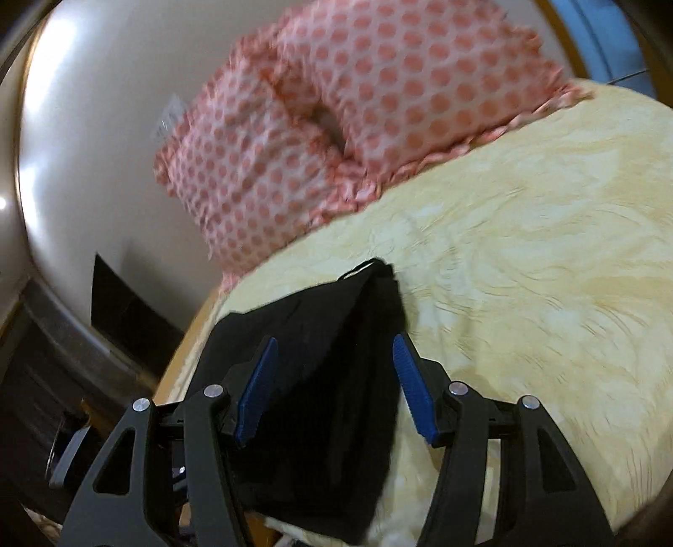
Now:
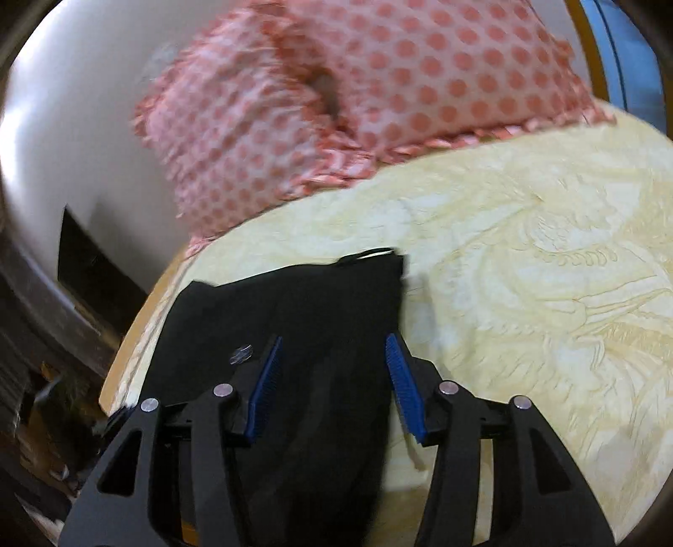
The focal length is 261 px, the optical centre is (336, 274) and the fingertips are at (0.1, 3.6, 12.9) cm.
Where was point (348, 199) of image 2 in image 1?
[360, 222]
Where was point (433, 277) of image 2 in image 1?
[434, 278]
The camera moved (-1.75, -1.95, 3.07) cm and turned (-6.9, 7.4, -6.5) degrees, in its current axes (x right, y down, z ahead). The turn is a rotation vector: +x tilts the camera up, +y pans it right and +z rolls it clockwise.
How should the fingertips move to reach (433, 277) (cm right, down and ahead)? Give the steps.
Match in image 1: (434, 278)
Lens distortion: small
Without the rotation = (434, 278) rotated by (6.9, -7.4, 6.5) degrees = (398, 256)
Shift in x = 398 - 433 = -35 px
Pixels from centre = 398 - 336 = 62 px
Depth = (focal length * move right - pixels from centre * move ahead) / shift = (261 * (-1.75) - 62 * 3.07) / (-35) = (-456.75 - 190.34) / (-35) = -647.09 / (-35) = 18.5 cm
Right of the camera ~ 7.2 cm
Down from the camera ~ 0.2 cm
Offset = (right, down, depth) - fingertips = (7.2, 0.2, 18.5) - (0.1, 3.6, 12.9) = (7.1, -3.4, 5.6) cm
Between the fingers? no
